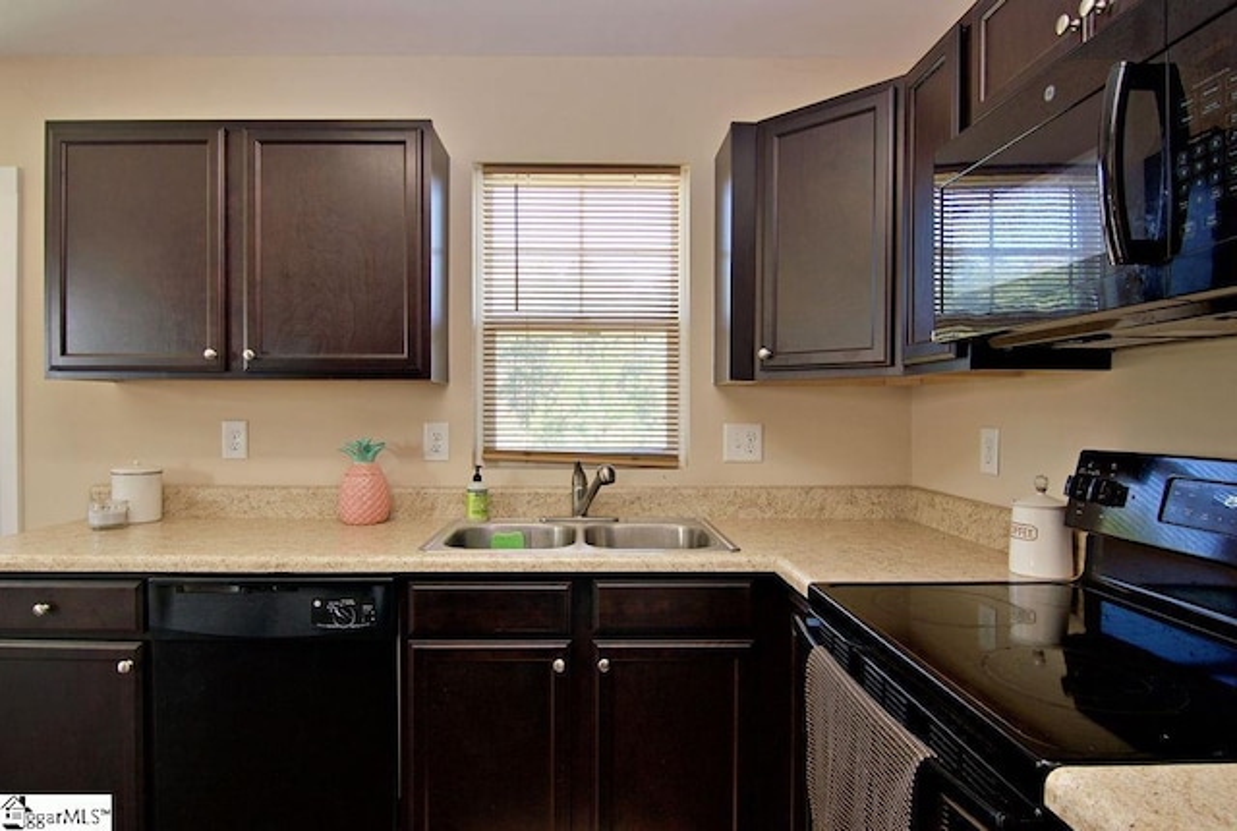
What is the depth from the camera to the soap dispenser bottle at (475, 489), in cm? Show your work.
Opposite edges: (477, 464), (477, 521)
Actual size across the line of sight ~ 18.2 cm
Apparent size = 521 - 464 = 57 px
Focal length ~ 660 px
Depth = focal length * actual size / apparent size = 660 * 18.2 / 57 = 210.7 cm
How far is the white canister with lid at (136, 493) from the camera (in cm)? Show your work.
Opposite edges: (136, 463), (136, 524)
Actual size across the line of sight ~ 18.9 cm
Apparent size = 524 - 463 = 61 px
Depth = focal length * actual size / apparent size = 660 * 18.9 / 61 = 204.5 cm
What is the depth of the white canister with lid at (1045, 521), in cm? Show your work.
Opposite edges: (1041, 474), (1040, 580)
Actual size across the line of sight ~ 22.9 cm
Apparent size = sqrt((1041 - 1040)**2 + (580 - 474)**2) = 106 px
Depth = focal length * actual size / apparent size = 660 * 22.9 / 106 = 142.6 cm
